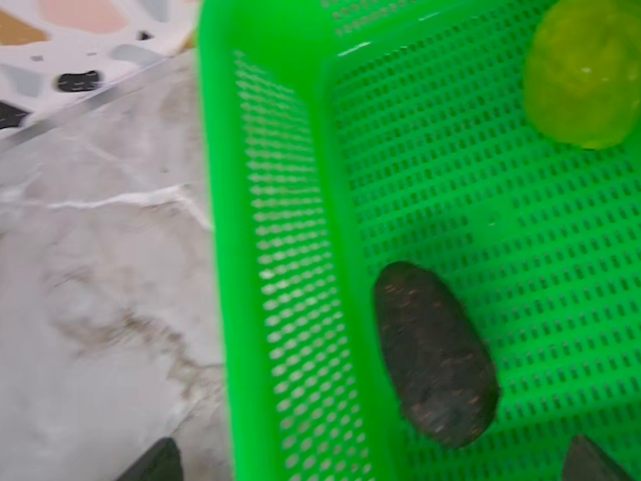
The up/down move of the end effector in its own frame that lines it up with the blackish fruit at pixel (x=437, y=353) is 6.0 centimetres down.
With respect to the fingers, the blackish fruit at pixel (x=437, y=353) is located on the right.
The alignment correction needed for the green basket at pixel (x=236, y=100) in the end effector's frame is 7.4 centimetres left and 3.2 centimetres up.
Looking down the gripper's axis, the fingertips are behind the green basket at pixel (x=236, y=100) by 18.0 centimetres.
